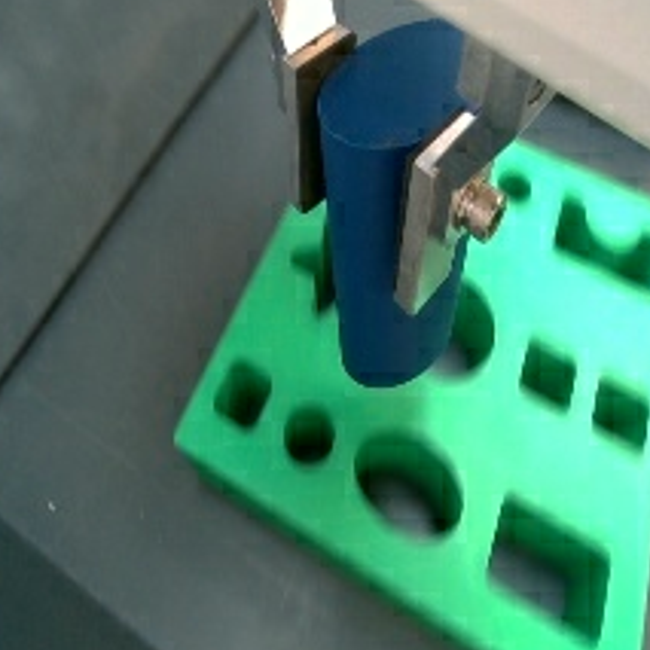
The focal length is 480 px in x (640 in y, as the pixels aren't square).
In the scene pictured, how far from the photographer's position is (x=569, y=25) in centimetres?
6.3

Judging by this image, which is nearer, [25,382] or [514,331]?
[514,331]

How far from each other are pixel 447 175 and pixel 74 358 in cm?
29.5

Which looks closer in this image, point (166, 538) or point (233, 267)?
point (166, 538)

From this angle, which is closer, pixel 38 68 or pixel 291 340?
pixel 291 340

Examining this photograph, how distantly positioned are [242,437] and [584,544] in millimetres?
174

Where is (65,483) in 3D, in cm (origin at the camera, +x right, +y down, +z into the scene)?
(-15.9, 7.3, 29.4)

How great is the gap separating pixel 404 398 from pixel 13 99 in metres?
0.292

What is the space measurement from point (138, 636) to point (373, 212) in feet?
0.748

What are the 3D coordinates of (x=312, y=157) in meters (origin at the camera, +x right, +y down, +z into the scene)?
(-0.004, -0.039, 0.150)

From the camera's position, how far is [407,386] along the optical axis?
0.257 metres

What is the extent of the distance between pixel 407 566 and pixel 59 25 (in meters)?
0.349

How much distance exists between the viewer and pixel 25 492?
0.293 m

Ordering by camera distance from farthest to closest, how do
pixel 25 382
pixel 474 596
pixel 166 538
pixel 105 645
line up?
pixel 25 382 → pixel 166 538 → pixel 105 645 → pixel 474 596

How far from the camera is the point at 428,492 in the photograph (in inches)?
10.68

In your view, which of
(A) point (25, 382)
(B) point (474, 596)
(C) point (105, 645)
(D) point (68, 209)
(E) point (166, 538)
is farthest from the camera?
(D) point (68, 209)

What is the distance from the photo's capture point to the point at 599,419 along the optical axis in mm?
273

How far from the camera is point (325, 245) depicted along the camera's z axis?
301mm

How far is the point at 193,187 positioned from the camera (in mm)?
379

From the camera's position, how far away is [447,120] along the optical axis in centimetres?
12.1

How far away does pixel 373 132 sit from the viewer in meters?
0.128

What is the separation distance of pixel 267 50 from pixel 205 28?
55 mm

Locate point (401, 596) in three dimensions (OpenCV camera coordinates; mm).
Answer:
(36, 95, 221)
